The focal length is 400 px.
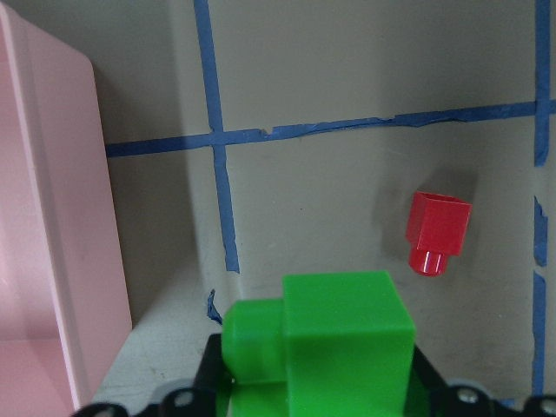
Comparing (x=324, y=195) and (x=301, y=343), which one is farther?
(x=324, y=195)

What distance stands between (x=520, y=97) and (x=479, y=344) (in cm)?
19.4

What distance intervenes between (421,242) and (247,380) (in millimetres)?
190

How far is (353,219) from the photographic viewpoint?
12.23 inches

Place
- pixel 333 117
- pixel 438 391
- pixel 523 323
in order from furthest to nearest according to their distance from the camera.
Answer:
pixel 523 323
pixel 333 117
pixel 438 391

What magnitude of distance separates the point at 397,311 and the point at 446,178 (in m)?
0.211

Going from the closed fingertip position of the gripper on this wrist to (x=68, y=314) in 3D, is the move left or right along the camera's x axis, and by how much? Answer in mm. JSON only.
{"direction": "left", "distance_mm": 130}

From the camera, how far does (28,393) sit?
0.271 metres

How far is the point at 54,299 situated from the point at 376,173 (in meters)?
0.226

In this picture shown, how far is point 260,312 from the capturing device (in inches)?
4.98

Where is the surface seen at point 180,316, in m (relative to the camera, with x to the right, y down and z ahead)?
(-0.081, 0.088, 0.330)

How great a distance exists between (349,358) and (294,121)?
212 mm

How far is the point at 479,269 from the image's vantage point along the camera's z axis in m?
0.315

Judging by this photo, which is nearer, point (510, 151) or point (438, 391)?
point (438, 391)

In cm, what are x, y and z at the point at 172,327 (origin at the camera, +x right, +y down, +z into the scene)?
(-8.8, 9.7, 33.2)

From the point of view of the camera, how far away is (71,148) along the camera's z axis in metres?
0.249

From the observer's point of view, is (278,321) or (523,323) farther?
(523,323)

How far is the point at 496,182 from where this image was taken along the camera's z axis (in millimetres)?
302

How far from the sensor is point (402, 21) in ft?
0.930

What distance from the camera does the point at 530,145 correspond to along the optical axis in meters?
0.296

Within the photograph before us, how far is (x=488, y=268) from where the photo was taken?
315 mm

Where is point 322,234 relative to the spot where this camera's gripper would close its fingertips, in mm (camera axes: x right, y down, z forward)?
(22, -38, 153)

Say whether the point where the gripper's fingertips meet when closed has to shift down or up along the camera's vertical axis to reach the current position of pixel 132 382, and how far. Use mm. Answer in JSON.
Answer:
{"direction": "down", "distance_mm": 90}

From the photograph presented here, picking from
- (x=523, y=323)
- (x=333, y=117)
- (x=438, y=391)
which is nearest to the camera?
(x=438, y=391)

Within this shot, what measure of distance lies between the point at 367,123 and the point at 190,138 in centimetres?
13.1

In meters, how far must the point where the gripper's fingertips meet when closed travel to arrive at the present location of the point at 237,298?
0.172

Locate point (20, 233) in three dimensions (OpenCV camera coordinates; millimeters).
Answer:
(-205, 20, 318)
